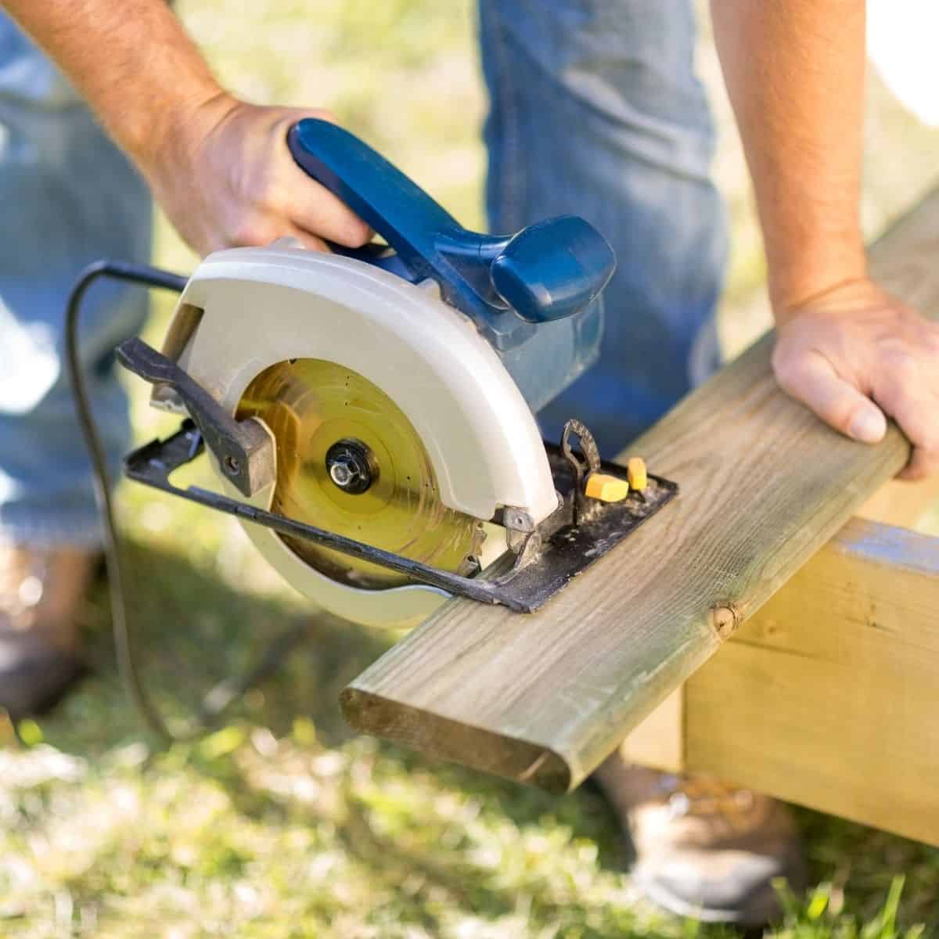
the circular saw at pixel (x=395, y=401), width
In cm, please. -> 22.5 centimetres
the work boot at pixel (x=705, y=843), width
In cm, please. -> 9.0 centimetres
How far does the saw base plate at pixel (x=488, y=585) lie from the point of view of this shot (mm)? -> 1034 millimetres
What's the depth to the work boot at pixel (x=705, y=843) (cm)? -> 136.5 centimetres
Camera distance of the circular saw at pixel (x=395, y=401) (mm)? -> 1037 millimetres
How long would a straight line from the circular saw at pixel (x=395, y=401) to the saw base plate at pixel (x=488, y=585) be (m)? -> 0.101 metres
